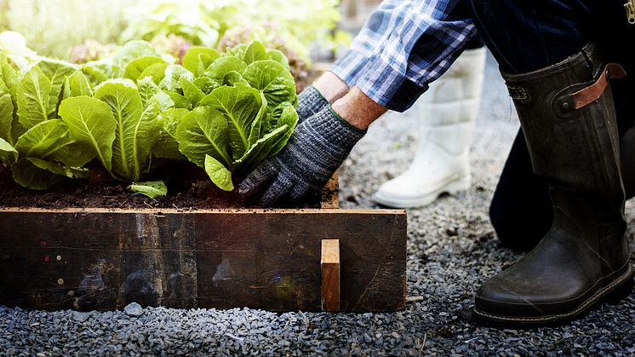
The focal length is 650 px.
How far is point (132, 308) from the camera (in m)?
1.576
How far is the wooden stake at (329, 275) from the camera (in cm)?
151.9
